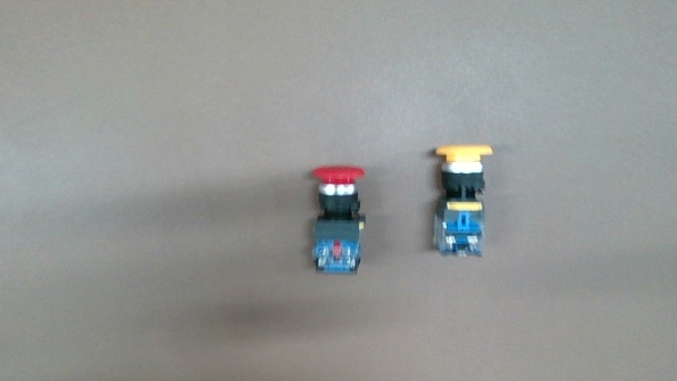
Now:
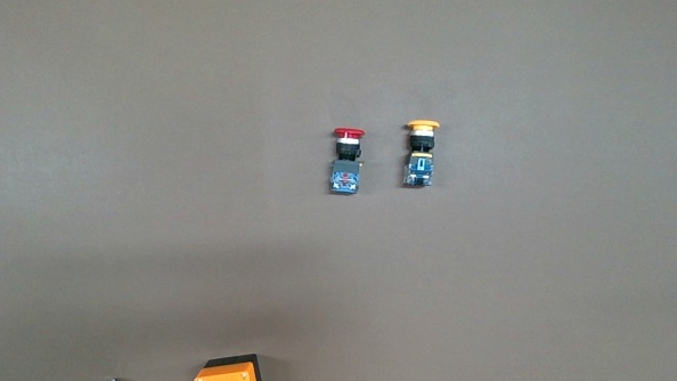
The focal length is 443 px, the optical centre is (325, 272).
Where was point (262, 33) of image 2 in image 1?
[180, 15]
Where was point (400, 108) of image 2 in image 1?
[422, 122]
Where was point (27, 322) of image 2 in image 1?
out of view
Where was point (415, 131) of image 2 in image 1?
[450, 164]
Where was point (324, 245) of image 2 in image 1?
[314, 344]
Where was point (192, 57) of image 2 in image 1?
[72, 67]
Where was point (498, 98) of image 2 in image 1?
[593, 91]
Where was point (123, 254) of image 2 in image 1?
[23, 370]
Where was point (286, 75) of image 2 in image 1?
[228, 84]
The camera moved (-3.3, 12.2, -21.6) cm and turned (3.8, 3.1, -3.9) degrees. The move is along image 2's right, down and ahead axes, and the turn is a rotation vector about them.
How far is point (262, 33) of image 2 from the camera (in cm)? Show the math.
Same point in image 1: (180, 15)
Lens distortion: small
Corrected for the turn = (180, 15) rotated by (-3.8, -3.1, 3.9) degrees = (175, 39)
Parallax in x = 175 - 262 = -87 px
Pixels from centre = 175 - 325 = -150 px
Depth = (focal length · move right - pixels from centre · move ahead) / parallax = (443 · (-3.3) - (-150) · (-21.6)) / (-87) = (-1461.9 - 3240) / (-87) = -4701.9 / (-87) = 54.0 cm
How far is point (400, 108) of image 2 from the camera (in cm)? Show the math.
Same point in image 1: (422, 122)
Lens distortion: small
Corrected for the turn = (422, 122) rotated by (-3.8, -3.1, 3.9) degrees = (404, 161)
Parallax in y = 161 - 108 = 53 px
Pixels from centre = 161 - 272 = -111 px
Depth = (focal length · move down - pixels from centre · move ahead) / parallax = (443 · 12.2 - (-111) · (-21.6)) / 53 = (5404.6 - 2397.6) / 53 = 3007 / 53 = 56.7 cm
